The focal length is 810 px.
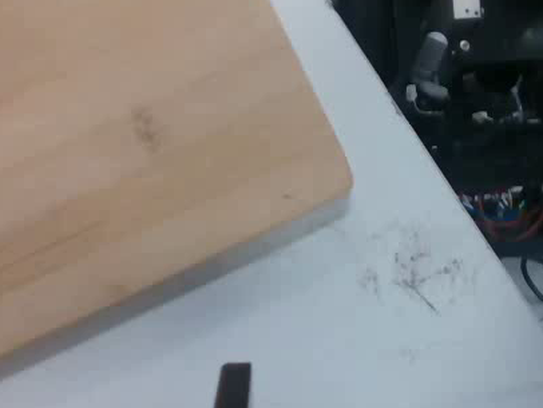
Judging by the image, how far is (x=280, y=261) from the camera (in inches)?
13.27

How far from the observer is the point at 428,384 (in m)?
0.331

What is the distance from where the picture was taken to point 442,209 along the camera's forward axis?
1.115 feet

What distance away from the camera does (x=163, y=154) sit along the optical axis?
1.102ft

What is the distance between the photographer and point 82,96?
1.112 feet

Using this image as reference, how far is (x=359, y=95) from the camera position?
34.6cm

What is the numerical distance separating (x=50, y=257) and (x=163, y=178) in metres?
0.056

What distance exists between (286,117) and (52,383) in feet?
0.477

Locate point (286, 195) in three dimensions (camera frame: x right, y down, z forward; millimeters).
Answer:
(6, -3, 333)

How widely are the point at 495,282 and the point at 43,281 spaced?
18.6 cm

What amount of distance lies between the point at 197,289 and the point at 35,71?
11.2 cm

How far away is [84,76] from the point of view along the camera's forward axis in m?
0.340

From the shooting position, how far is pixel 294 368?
332 millimetres

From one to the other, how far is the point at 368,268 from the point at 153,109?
0.365 feet

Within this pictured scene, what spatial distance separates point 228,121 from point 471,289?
4.87 inches

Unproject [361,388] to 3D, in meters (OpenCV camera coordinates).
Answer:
(0.037, 0.077, 0.331)

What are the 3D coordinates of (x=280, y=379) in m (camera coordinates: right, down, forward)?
(0.004, 0.073, 0.332)

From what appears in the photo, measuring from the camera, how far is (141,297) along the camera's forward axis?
0.335 metres
